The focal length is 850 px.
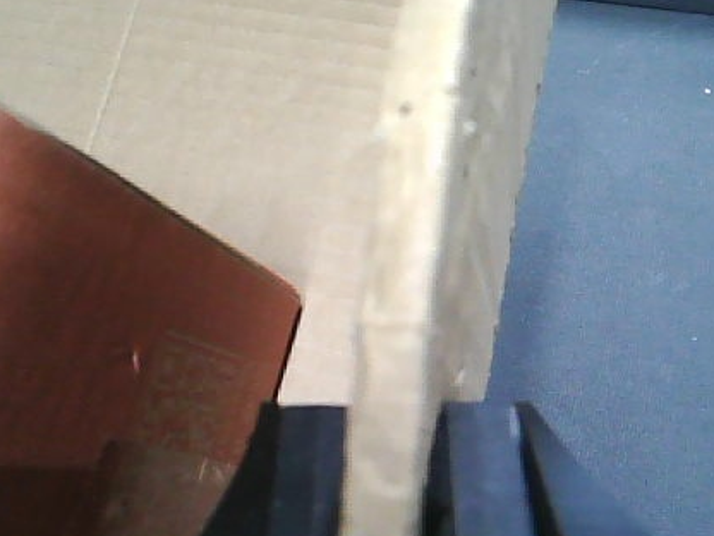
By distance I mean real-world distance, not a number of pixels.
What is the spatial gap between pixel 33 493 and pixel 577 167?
56.7 centimetres

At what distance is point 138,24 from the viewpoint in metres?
0.323

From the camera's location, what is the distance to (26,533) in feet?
0.486

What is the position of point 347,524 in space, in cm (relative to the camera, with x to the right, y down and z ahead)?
(-0.1, 2.5, 8.6)

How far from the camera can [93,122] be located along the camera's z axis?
314 millimetres

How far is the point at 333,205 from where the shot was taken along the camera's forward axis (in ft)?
0.965

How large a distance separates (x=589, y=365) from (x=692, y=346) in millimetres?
69

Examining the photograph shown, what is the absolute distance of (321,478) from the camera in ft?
0.310

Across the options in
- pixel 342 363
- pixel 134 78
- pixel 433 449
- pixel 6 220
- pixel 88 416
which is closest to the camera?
pixel 433 449

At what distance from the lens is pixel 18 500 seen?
14.3cm

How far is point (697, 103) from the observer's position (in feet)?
2.225

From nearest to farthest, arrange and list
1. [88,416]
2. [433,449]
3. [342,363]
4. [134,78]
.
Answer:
[433,449] → [88,416] → [342,363] → [134,78]

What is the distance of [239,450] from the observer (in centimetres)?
22.9

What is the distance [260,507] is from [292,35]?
0.243m

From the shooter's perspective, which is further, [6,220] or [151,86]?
[151,86]

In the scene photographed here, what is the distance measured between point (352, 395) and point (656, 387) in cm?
50.0

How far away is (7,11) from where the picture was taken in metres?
0.336

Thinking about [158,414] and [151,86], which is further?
[151,86]

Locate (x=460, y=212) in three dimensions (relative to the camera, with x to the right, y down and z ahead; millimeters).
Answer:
(12, -6, 94)

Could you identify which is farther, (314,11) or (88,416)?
(314,11)

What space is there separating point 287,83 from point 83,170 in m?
0.173

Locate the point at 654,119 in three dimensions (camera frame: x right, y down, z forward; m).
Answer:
(0.239, -0.119, 0.674)

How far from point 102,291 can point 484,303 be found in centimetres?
6.9
